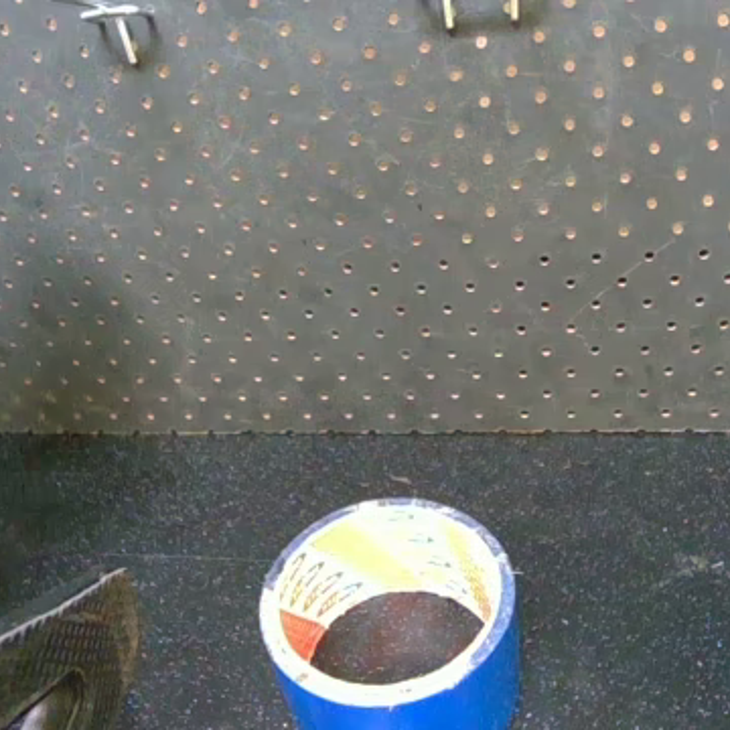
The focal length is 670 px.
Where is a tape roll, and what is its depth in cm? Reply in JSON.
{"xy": [390, 548], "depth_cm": 27.6}
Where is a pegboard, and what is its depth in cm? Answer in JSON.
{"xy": [633, 213], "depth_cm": 32.4}
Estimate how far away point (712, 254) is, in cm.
32.7
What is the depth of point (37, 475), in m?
0.396
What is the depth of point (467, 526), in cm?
24.8
